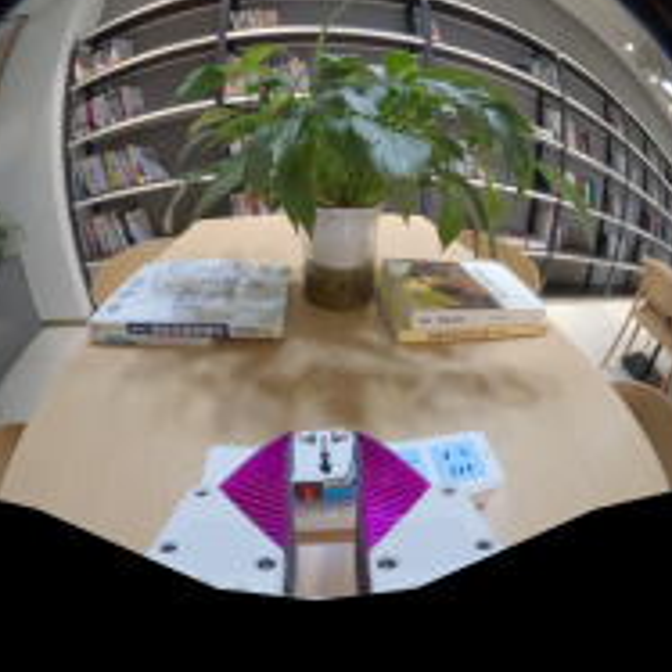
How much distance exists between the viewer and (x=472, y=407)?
0.272 metres

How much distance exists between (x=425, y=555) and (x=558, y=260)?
9.962ft

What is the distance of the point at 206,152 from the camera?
59.86 inches

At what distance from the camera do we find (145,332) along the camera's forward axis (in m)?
0.321

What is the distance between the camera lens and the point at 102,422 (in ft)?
0.754

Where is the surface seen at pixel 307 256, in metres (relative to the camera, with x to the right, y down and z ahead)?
(-0.036, -0.101, 0.394)

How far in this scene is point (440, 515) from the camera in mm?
85

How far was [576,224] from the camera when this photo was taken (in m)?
2.056

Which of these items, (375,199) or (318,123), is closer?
(318,123)

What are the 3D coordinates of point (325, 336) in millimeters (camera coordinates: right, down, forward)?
(-12, 0, 362)

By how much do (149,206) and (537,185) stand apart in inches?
110.27

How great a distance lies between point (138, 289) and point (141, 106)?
1.794 metres

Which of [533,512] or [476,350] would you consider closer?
[533,512]

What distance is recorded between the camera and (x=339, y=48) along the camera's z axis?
1.247 metres

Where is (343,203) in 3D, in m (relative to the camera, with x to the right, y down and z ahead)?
(0.010, -0.154, 0.343)

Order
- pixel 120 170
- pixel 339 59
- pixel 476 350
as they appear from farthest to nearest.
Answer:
pixel 120 170, pixel 476 350, pixel 339 59

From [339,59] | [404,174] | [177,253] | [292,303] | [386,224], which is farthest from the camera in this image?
[386,224]

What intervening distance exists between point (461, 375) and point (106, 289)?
65.2 centimetres

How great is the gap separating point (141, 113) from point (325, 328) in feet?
6.429

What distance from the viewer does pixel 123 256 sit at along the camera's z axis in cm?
62.1

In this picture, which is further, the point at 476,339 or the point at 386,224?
the point at 386,224

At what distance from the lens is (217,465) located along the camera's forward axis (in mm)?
185

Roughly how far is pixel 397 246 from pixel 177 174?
1.652 metres
